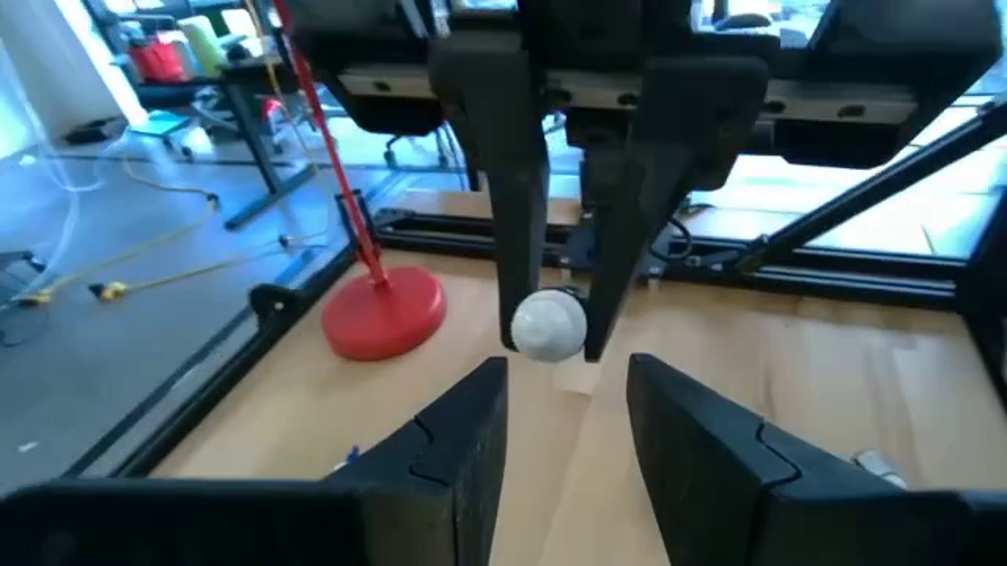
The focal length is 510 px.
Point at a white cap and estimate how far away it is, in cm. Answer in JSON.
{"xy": [551, 319], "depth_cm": 11.9}
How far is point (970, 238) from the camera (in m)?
0.58
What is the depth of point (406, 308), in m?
0.59
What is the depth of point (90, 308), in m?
2.46
